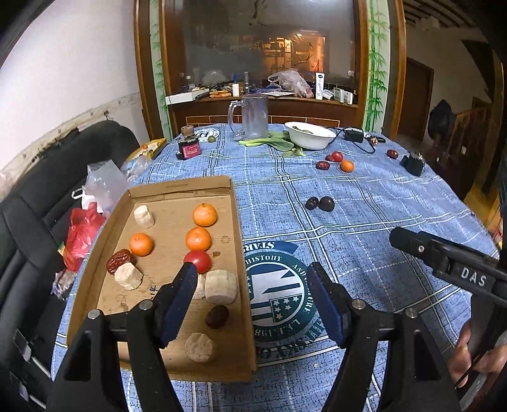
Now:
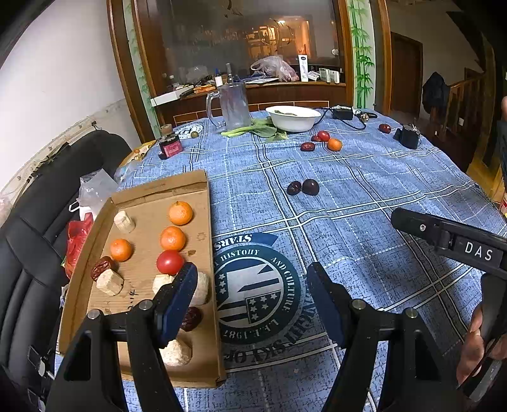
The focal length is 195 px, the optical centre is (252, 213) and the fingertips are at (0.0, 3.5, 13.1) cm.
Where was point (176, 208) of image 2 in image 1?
[202, 210]
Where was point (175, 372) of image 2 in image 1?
[203, 367]
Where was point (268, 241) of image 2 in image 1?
[289, 249]
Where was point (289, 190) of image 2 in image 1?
[308, 205]
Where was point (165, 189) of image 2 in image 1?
[187, 189]
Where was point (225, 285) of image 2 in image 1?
[250, 286]
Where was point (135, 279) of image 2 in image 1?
[156, 274]
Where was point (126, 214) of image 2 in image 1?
[148, 209]
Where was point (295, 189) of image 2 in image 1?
[313, 205]
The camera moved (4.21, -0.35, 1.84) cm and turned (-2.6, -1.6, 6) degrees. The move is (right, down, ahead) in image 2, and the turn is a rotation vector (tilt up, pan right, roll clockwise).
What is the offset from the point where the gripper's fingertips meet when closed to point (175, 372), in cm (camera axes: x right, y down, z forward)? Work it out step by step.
Same point in image 1: (203, 367)
Lens distortion: too large to triangulate
Estimated depth ≈ 12.8 cm
Right of the camera ≈ -7.3 cm
Down from the camera ≈ 15.1 cm
From the fingertips = (right, down, depth) - fingertips = (-7.3, 15.1, 12.8) - (0.0, 3.5, 13.1) = (-7.3, 11.6, -0.3) cm
Is that point where the fingertips would close? no
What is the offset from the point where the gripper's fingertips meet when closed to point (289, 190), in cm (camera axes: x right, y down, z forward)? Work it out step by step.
Same point in image 1: (308, 205)
Lens distortion: small
Corrected for the turn = (308, 205) rotated by (2.6, 1.6, -6) degrees = (313, 190)
Disparity in x = 313 - 289 = 24 px
Pixels from centre = 313 - 252 = 61 px
Depth = (focal length * move right - pixels from centre * move ahead) / disparity = (195 * 4.21 - 61 * 1.84) / 24 = (820.95 - 112.24) / 24 = 708.71 / 24 = 29.5 cm
Right of the camera = (x - centre x) * depth / focal length = (289 - 252) * 29.5 / 195 = 5.6 cm
Down from the camera = (y - centre y) * depth / focal length = (190 - 213) * 29.5 / 195 = -3.5 cm
From the fingertips = (right, down, depth) - fingertips = (5.6, -3.5, 29.5) - (0.0, 3.5, 13.1) = (5.6, -7.0, 16.4) cm
Is that point where the fingertips would close? no
